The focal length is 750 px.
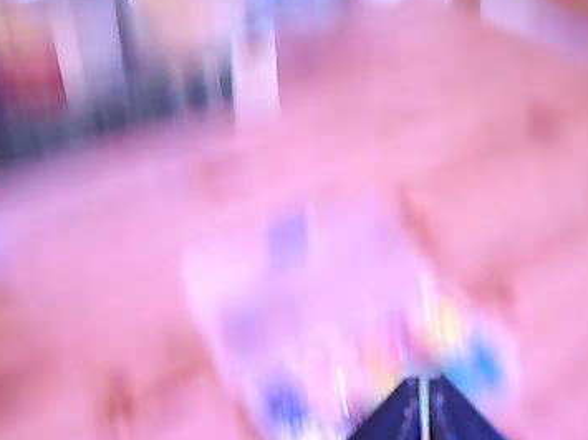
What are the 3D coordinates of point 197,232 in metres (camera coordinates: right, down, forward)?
(-0.059, 0.008, 0.480)

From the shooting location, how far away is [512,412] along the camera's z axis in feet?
1.20

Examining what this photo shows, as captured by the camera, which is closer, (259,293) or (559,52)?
(259,293)

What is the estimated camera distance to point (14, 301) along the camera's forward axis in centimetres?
42.9

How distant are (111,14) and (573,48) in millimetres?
458

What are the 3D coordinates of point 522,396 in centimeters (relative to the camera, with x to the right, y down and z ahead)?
(11.7, 9.1, 37.4)

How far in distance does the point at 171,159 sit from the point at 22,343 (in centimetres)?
18.4

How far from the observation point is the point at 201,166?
1.772 feet

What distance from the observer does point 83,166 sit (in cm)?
52.4

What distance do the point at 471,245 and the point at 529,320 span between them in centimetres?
7.2

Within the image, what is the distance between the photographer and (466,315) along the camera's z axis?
1.381ft

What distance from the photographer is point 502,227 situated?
1.606 feet

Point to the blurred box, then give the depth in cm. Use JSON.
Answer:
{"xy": [340, 330], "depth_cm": 41.1}

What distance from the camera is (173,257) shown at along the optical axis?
46.1cm

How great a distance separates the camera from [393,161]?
55.2cm

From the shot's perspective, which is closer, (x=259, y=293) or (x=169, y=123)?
(x=259, y=293)

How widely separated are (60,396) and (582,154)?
410 mm

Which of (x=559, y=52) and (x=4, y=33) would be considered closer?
(x=4, y=33)
